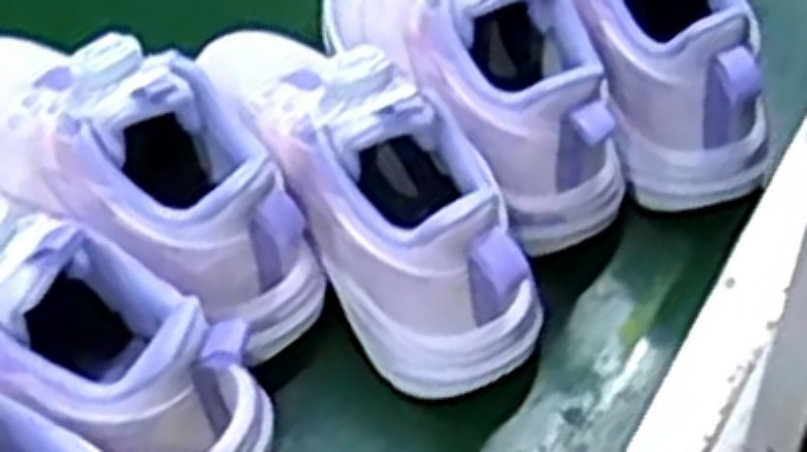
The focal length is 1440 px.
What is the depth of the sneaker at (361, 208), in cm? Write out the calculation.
Opposite edges: (265, 31), (473, 393)
Physical size across the view ≈ 17.7 cm
Apparent size = √((473 − 265)² + (393 − 31)²) = 418 px
Depth = focal length × physical size / apparent size = 1440 × 17.7 / 418 = 61.0 cm
